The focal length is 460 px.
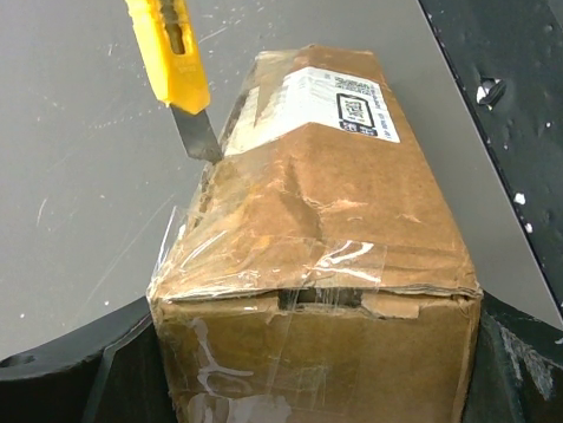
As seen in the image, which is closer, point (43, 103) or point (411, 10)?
point (411, 10)

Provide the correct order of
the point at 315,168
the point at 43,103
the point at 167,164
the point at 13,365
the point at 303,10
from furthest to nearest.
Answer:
the point at 43,103 > the point at 167,164 > the point at 303,10 > the point at 315,168 > the point at 13,365

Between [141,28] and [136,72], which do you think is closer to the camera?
[141,28]

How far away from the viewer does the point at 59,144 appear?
58.0 centimetres

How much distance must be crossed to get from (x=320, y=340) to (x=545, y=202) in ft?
0.674

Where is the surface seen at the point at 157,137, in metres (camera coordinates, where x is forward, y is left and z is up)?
(0.463, 0.121, 0.072)

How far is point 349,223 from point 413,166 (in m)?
0.040

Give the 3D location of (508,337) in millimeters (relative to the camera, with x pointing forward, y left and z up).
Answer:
(83, -43, -24)

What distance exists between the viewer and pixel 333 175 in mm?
122

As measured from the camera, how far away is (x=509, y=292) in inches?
9.96

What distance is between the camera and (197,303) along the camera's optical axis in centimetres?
9.3

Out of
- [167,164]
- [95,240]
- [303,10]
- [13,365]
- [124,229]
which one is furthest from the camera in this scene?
[95,240]

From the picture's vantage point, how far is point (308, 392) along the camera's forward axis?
100mm

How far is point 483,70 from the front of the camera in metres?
0.269

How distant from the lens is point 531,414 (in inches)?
2.88

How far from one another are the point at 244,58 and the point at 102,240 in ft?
0.835

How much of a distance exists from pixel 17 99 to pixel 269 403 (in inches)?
27.36

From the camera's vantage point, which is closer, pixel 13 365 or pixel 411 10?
pixel 13 365

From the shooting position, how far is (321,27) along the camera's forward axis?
349mm

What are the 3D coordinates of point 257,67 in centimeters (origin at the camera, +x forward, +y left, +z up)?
(25.8, 1.3, 7.9)

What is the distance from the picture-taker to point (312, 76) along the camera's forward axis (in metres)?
0.199

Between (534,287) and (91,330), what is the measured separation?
23.4cm

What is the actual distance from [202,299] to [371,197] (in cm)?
4.9
